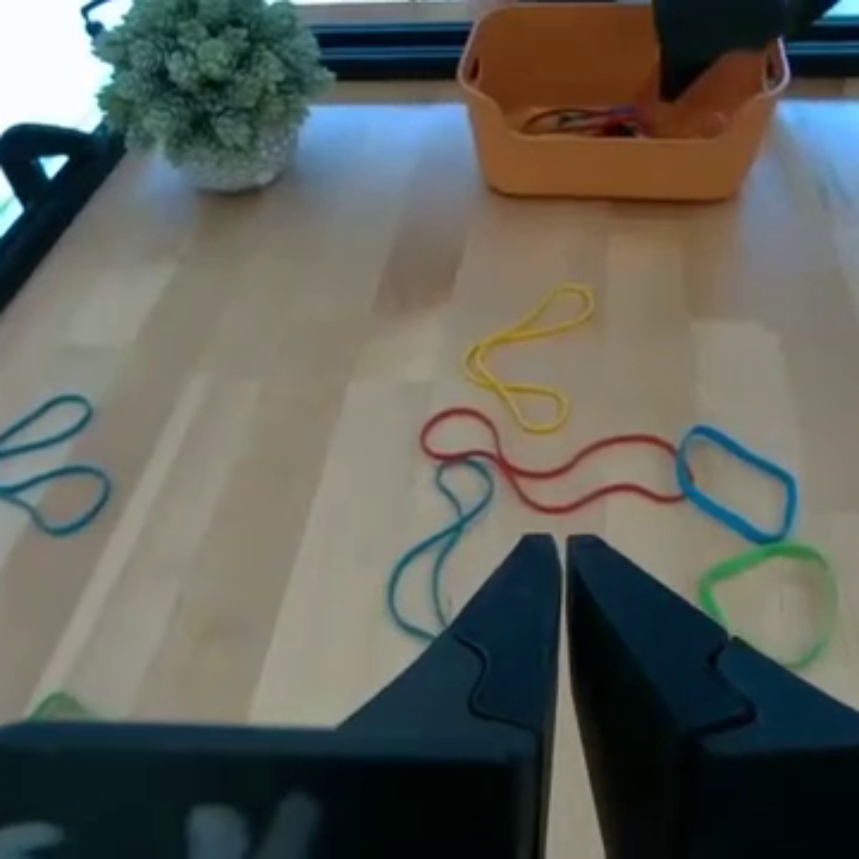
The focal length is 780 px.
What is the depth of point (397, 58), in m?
0.659
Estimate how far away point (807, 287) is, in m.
0.455
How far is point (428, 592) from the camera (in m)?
0.339
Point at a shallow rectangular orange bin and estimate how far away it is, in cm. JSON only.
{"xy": [559, 56], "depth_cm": 57.6}
